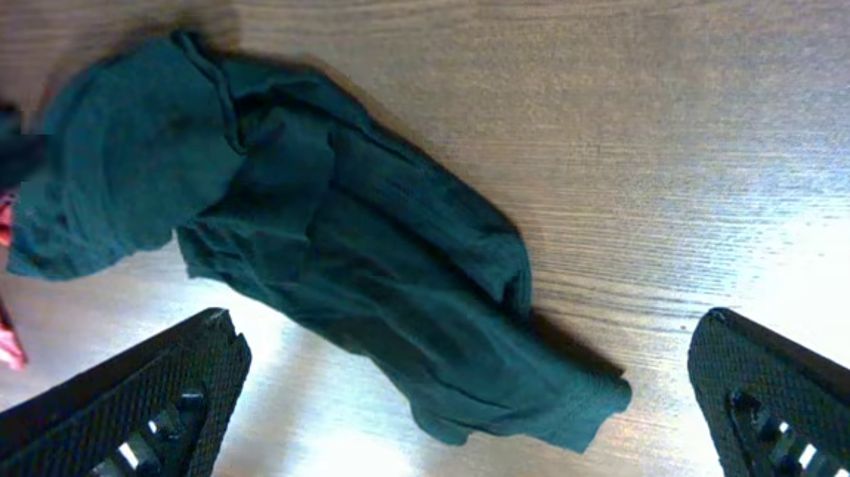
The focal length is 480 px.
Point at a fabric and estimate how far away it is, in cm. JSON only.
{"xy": [215, 146], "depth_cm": 27.8}
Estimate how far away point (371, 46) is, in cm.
26.0
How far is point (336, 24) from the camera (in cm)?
26.2
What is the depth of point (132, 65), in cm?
28.5
